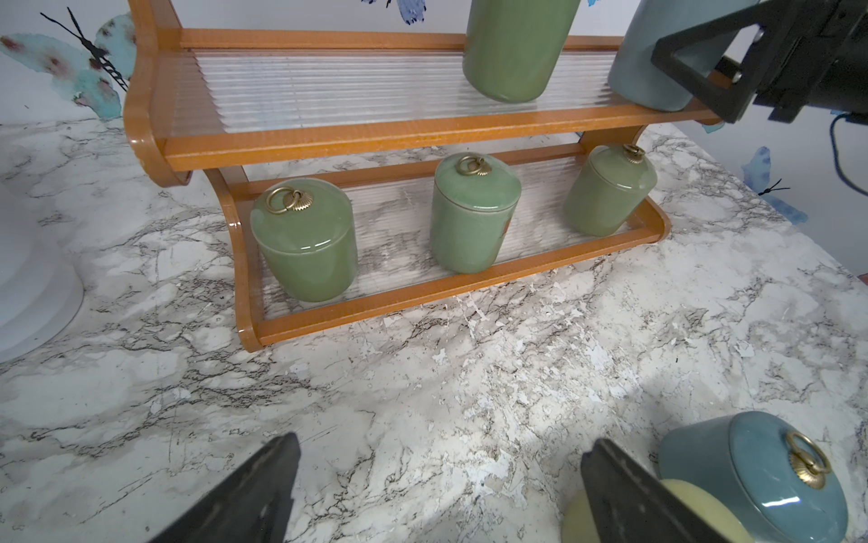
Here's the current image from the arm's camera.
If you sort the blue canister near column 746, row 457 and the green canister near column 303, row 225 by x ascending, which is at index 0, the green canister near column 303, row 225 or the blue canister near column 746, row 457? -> the green canister
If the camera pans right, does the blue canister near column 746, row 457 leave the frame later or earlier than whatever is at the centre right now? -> later
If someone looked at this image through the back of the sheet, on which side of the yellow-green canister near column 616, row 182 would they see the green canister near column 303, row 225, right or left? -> right
